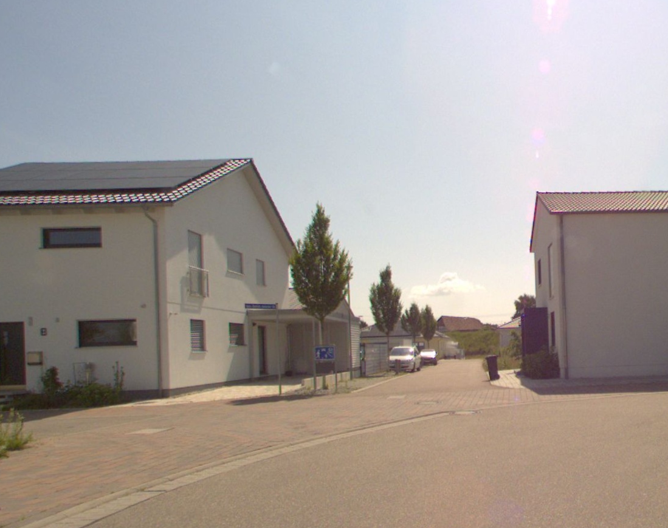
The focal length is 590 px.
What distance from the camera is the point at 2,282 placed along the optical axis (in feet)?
73.6

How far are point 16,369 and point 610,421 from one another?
62.3 feet

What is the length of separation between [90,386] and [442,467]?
51.6 ft

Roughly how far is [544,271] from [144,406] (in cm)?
1575

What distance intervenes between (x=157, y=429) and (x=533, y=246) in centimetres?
2087

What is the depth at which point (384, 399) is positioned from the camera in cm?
1647

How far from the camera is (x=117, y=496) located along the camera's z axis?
6.76 meters

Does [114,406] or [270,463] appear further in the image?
[114,406]

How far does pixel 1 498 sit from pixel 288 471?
272 cm

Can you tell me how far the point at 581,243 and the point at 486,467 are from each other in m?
15.4

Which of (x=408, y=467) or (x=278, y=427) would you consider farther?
(x=278, y=427)

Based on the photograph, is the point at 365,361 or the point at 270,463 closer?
the point at 270,463

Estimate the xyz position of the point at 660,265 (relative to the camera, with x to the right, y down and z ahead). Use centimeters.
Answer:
(1168, -15, 1930)

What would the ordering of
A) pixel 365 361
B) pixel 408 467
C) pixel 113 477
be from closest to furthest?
pixel 408 467 → pixel 113 477 → pixel 365 361

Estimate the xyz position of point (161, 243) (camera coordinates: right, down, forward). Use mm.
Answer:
(-4992, -498, 21347)

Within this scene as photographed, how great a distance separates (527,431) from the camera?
9462 mm

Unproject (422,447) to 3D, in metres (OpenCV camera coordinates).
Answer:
(1.30, 2.67, 8.56)

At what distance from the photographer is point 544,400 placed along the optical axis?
13994 millimetres

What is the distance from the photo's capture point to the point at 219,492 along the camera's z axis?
260 inches

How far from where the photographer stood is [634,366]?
1905 cm

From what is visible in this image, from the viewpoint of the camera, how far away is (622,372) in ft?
62.9

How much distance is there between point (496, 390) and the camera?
16791 mm

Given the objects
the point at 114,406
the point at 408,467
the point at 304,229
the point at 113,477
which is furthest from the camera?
the point at 304,229
